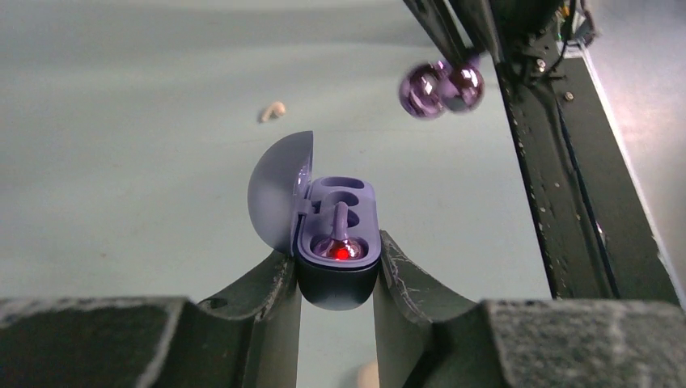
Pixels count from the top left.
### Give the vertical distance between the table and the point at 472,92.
Its height is 0.278m.

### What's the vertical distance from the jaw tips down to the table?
I'd estimate 0.209m.

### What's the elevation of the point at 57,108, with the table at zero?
Its height is 0.000m.

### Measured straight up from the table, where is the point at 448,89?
It's 0.277m up.

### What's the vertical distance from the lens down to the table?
The camera is at 0.353m.

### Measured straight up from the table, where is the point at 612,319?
Its height is 0.319m.

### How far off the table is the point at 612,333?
It's 0.319m up.

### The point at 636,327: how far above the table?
It's 0.319m up.

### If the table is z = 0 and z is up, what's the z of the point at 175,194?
Its height is 0.000m.

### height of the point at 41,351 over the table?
Its height is 0.319m.

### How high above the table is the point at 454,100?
Its height is 0.276m.

